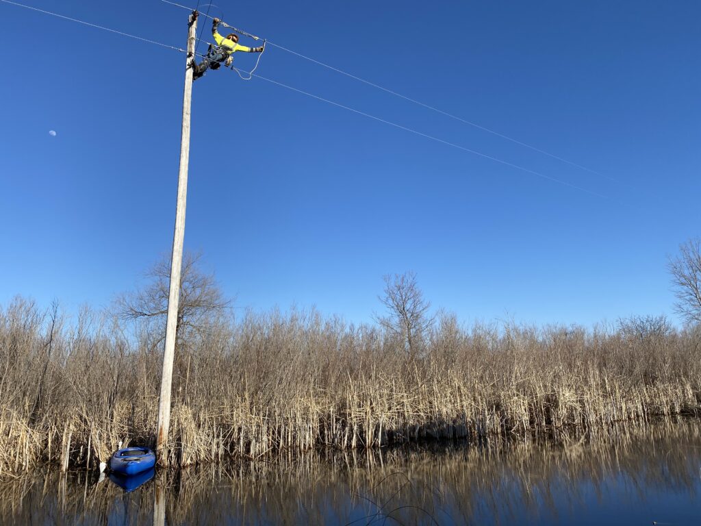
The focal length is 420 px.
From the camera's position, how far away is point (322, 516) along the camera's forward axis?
6.59 metres

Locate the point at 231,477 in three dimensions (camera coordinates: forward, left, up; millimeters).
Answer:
(8742, 2456, -4424)

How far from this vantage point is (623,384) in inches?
598

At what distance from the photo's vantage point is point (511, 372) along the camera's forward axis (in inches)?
523

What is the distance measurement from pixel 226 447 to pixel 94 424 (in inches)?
118

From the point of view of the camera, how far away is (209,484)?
8148 mm

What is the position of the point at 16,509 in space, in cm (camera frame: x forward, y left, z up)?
(693, 548, -404)

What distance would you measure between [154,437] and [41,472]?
221cm

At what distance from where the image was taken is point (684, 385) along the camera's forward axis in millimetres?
16156

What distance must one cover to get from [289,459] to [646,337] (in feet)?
59.2

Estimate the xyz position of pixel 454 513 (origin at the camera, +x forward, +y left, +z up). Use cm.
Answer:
(641, -157, -379)

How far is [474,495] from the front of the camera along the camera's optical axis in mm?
7238

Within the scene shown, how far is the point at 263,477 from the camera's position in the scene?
8844 millimetres

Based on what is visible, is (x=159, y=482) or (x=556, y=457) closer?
(x=159, y=482)

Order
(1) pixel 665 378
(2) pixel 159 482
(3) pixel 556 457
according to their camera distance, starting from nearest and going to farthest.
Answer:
(2) pixel 159 482 < (3) pixel 556 457 < (1) pixel 665 378

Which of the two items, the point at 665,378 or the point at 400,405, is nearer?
the point at 400,405

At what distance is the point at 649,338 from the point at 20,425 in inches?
904

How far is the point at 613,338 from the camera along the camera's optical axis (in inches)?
725

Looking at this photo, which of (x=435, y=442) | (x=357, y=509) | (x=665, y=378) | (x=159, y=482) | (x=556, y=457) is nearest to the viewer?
(x=357, y=509)

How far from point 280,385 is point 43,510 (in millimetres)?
5331

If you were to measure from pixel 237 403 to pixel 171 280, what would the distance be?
11.2 feet

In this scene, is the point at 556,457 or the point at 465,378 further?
the point at 465,378

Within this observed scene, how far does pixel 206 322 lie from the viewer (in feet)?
43.8
